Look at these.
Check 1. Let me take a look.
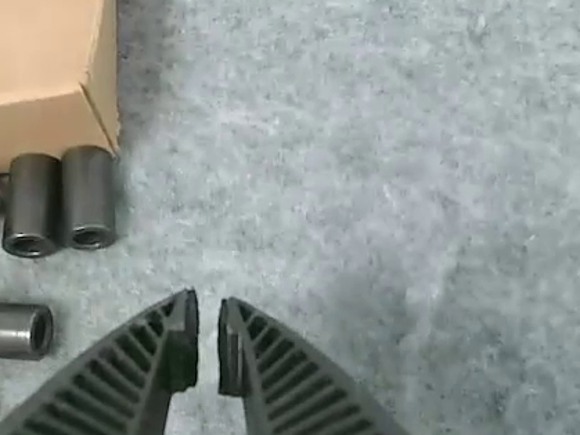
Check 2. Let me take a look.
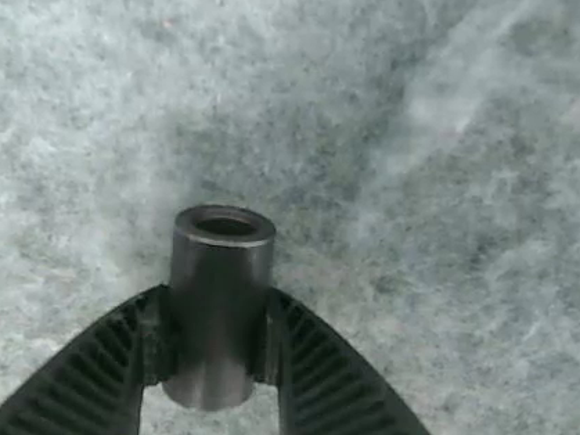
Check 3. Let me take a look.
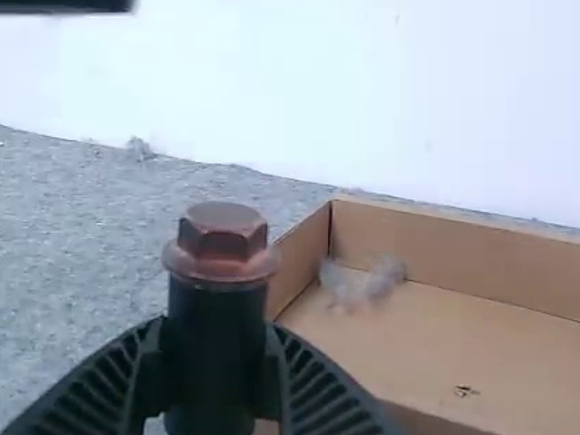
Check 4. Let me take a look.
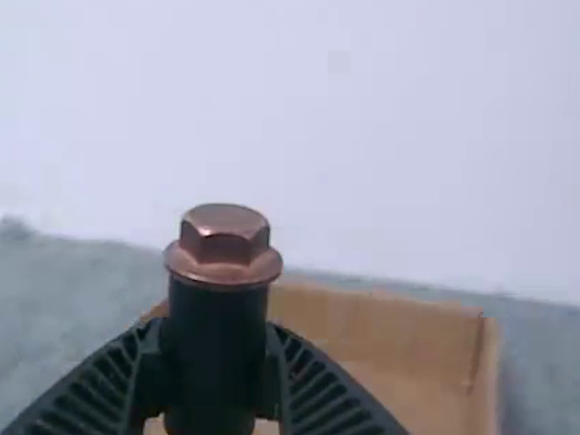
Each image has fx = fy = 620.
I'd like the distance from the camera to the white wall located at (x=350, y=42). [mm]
415 millimetres.
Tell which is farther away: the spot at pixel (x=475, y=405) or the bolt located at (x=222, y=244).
The spot at pixel (x=475, y=405).
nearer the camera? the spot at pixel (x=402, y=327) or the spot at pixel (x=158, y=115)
The spot at pixel (x=402, y=327).
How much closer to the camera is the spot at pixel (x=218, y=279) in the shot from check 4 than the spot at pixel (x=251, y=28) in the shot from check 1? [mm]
176 millimetres.
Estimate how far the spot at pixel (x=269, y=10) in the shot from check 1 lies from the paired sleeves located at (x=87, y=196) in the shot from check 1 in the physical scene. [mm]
131 millimetres.
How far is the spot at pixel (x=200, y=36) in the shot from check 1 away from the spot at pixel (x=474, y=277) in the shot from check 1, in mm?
157 millimetres.
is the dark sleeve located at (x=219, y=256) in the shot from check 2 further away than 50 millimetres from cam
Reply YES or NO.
YES.
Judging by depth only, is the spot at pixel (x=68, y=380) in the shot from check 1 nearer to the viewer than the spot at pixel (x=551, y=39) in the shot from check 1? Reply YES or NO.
YES.
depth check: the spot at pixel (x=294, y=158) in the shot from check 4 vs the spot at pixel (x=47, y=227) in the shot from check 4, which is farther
The spot at pixel (x=47, y=227) in the shot from check 4.
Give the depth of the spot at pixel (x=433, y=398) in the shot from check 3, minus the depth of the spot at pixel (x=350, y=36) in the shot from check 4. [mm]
-154 millimetres.
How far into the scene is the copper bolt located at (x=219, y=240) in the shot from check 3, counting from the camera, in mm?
107 millimetres.
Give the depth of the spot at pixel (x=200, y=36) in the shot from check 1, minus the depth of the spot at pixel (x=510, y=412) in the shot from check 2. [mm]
134 millimetres.
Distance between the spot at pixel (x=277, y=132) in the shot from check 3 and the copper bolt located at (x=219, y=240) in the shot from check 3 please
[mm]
400 millimetres.
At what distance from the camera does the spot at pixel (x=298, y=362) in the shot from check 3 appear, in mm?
112 millimetres.
